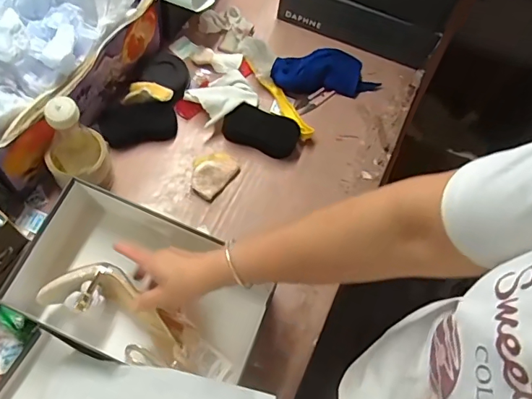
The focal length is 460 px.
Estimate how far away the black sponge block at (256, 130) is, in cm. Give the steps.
Edge pixels: (223, 117), (297, 145)
True span ≈ 13.2 cm
Span in pixels = sqrt((297 - 223)^2 + (145 - 117)^2) = 79 px
Depth = focal length * true span / span in pixels = 460 * 13.2 / 79 = 76.9 cm
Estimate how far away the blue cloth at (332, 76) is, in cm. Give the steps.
Edge pixels: (272, 80), (380, 83)
True span ≈ 19.7 cm
Span in pixels = sqrt((380 - 272)^2 + (83 - 80)^2) = 108 px
Depth = focal length * true span / span in pixels = 460 * 19.7 / 108 = 83.9 cm
